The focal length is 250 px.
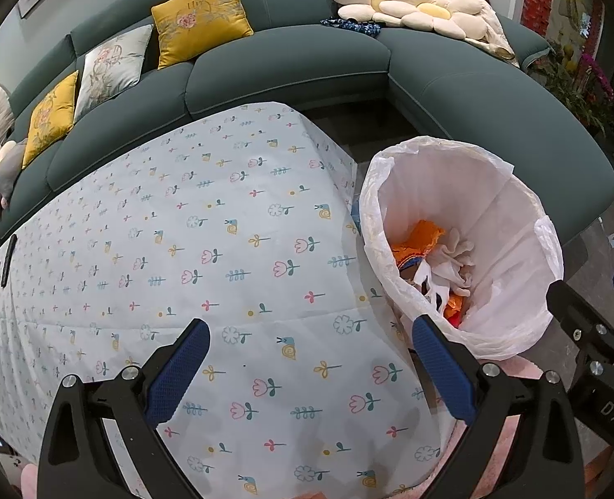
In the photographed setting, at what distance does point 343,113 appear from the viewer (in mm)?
1050

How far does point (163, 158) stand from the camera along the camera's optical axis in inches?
13.45

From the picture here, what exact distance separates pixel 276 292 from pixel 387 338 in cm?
10.3

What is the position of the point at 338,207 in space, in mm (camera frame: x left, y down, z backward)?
(-32, -43, -257)

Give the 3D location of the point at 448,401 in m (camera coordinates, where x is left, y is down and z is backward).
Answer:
(-0.050, 0.055, -0.068)

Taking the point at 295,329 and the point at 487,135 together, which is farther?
the point at 487,135

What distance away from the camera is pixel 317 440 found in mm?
159

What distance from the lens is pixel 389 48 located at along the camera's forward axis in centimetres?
65.4

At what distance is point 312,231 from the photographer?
247 mm

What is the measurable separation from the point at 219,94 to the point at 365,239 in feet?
2.320

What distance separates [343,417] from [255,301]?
0.412 feet

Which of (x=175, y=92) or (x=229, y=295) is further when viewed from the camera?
(x=175, y=92)

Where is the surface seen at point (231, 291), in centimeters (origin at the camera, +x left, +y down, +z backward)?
(7.0, 3.9, -22.7)

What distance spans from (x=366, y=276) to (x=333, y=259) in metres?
0.034

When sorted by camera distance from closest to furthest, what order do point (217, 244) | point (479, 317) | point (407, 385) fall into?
point (407, 385), point (217, 244), point (479, 317)

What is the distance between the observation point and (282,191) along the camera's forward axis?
0.277 metres

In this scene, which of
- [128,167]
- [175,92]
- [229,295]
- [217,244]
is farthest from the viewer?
[175,92]

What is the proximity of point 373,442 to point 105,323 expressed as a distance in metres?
0.302

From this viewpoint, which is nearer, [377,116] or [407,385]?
[407,385]

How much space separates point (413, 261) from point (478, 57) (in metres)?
0.868

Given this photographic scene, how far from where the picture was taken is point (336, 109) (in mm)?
1061

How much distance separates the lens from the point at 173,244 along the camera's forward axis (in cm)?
25.9

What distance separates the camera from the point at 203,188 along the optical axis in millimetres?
294
